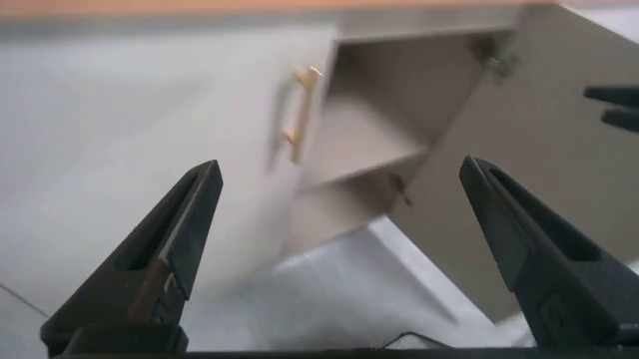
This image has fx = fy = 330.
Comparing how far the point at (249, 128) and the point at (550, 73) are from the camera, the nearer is the point at (249, 128).
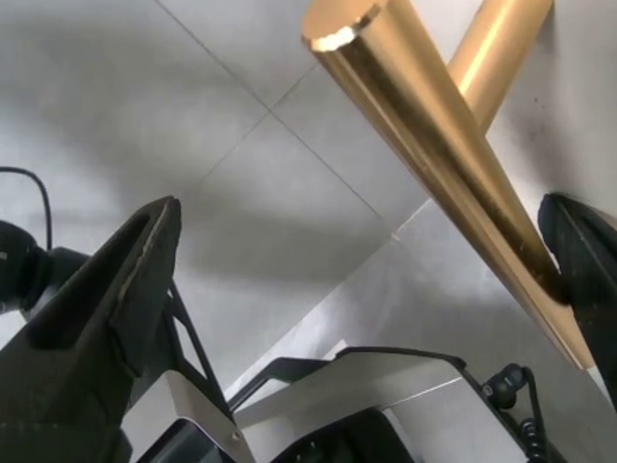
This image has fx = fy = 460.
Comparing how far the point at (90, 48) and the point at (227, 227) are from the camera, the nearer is the point at (90, 48).
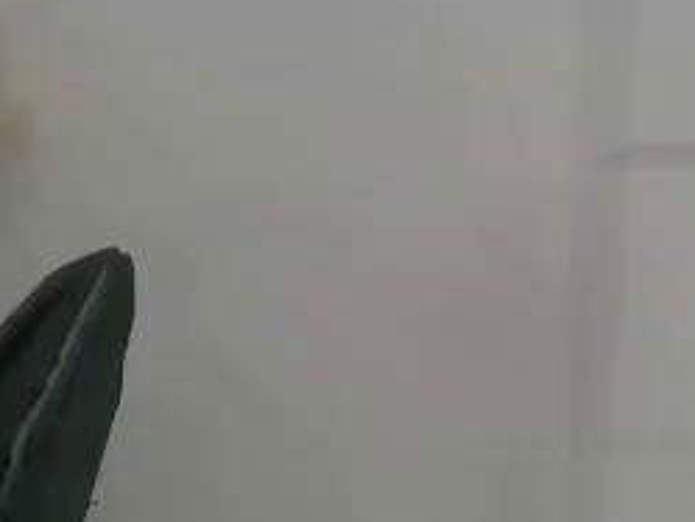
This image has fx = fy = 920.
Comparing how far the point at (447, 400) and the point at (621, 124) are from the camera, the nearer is the point at (621, 124).
